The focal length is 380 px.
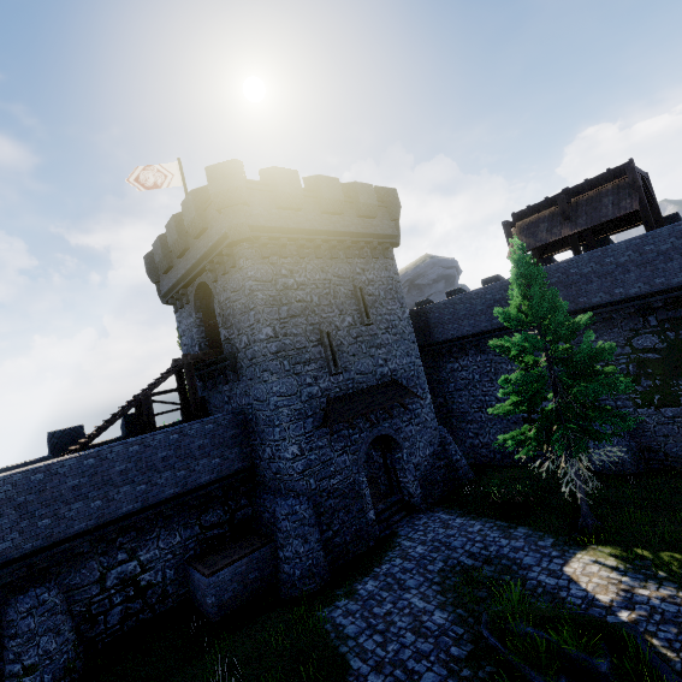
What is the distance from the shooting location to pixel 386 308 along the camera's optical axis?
69.1 ft

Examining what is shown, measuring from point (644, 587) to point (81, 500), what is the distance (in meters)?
17.4

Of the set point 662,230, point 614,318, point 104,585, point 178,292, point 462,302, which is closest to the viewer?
point 104,585

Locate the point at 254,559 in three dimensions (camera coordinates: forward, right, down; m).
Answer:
(15.07, -3.37, 8.41)

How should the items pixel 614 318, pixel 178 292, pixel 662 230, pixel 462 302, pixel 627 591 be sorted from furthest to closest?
pixel 462 302 → pixel 178 292 → pixel 614 318 → pixel 662 230 → pixel 627 591

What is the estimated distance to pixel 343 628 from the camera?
11589 mm

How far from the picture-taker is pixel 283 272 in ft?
56.0

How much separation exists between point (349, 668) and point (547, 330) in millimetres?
11920

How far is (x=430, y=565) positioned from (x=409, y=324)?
12.0 metres

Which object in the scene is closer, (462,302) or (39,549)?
(39,549)

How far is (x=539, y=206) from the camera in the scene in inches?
866

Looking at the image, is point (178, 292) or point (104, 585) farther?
point (178, 292)

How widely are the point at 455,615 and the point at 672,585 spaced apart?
5.66 metres

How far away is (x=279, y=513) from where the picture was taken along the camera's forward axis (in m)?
15.3

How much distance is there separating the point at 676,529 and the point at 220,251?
63.7ft

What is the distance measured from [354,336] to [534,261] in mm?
8482

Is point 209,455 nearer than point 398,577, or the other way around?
point 398,577

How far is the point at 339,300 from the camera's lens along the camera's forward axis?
1896 centimetres

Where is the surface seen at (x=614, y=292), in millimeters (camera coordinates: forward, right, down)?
(18237, 12685, -2290)

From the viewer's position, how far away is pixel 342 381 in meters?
18.0

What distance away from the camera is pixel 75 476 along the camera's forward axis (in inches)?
529

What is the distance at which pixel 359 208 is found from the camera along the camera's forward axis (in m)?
20.0

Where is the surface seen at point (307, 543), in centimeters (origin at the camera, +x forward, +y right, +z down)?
(1470, -130, 755)
